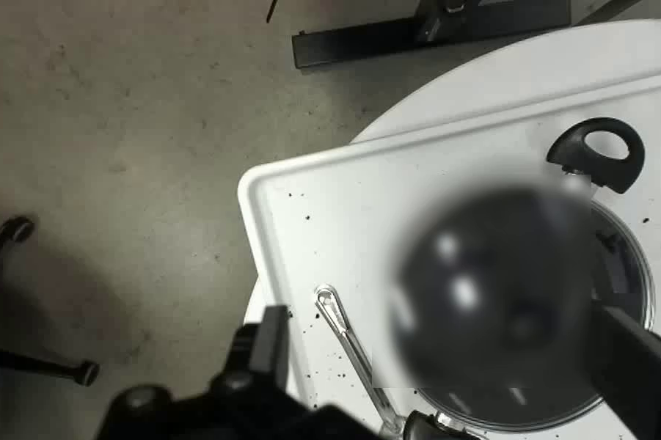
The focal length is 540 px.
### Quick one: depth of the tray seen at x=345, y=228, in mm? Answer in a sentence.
Along the camera's viewing axis, the tray seen at x=345, y=228 is 642 mm out.

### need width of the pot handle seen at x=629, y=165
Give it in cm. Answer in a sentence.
Side to side, the width of the pot handle seen at x=629, y=165 is about 5.4 cm.

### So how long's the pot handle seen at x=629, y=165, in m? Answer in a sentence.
The longest measurement of the pot handle seen at x=629, y=165 is around 0.078 m.

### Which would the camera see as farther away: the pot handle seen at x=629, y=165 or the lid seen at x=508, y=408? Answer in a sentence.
Ranking the pot handle seen at x=629, y=165 and the lid seen at x=508, y=408 by depth, the farther comes out as the lid.

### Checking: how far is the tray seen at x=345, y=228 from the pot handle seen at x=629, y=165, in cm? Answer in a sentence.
Taking depth into account, the tray seen at x=345, y=228 and the pot handle seen at x=629, y=165 are 29.9 cm apart.

